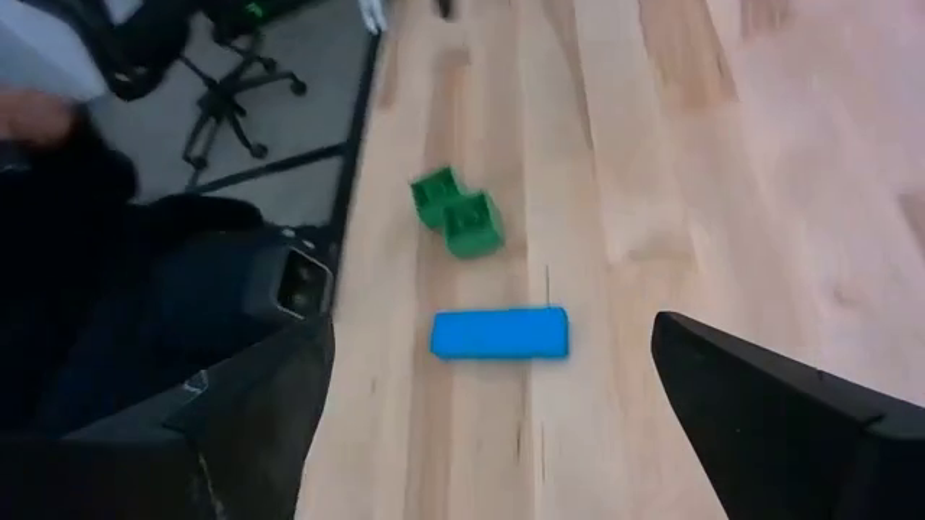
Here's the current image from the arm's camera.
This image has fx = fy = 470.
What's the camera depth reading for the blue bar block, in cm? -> 24.5 cm
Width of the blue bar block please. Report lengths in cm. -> 2.6 cm
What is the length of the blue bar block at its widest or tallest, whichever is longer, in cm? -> 7.6 cm
